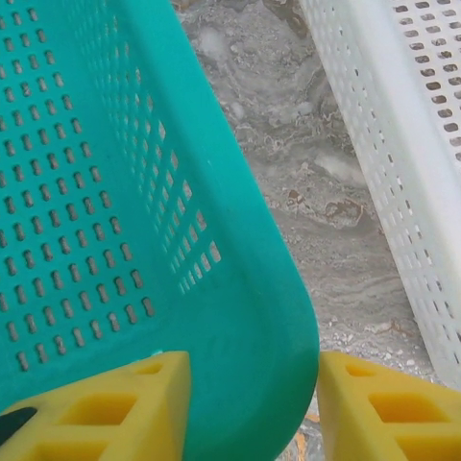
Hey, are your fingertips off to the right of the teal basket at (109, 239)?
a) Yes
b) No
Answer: a)
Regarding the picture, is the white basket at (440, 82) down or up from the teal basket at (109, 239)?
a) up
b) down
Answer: a)
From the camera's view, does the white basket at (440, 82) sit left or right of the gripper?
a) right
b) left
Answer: a)
